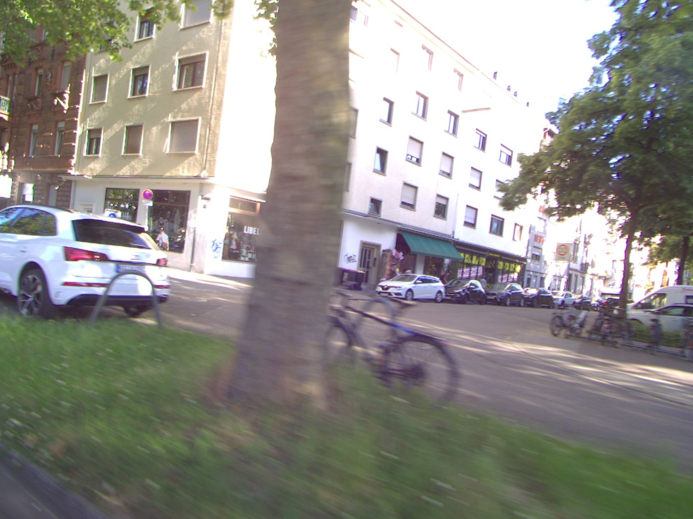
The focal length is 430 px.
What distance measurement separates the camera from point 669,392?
753cm

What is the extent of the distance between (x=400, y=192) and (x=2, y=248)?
22829 millimetres

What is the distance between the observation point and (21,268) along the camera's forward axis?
604cm

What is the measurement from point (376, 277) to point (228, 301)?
50.1ft

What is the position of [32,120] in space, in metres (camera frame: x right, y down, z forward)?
(-20.44, -8.73, 27.74)

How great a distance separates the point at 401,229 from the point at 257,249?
2478 centimetres

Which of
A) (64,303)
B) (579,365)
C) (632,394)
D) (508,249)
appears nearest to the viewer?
(64,303)

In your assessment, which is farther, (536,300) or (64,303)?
(536,300)

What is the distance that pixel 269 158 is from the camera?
10.1ft

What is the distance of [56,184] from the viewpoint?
25.6m

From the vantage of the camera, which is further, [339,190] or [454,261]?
[454,261]

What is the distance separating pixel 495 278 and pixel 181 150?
89.1ft

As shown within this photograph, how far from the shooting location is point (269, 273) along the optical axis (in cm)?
296

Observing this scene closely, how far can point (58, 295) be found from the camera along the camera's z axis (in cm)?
566

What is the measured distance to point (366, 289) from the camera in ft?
83.7

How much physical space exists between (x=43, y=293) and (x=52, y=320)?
398 mm

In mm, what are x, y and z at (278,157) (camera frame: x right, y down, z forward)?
(-485, -695, 3029)

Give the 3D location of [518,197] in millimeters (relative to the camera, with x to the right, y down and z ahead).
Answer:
(7497, -2595, 18823)

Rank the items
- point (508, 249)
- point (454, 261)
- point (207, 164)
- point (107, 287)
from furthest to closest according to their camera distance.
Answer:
1. point (508, 249)
2. point (454, 261)
3. point (207, 164)
4. point (107, 287)

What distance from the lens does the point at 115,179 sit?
2139cm

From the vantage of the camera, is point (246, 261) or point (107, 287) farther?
point (246, 261)

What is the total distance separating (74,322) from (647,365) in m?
12.0

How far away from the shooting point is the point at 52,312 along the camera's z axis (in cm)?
585
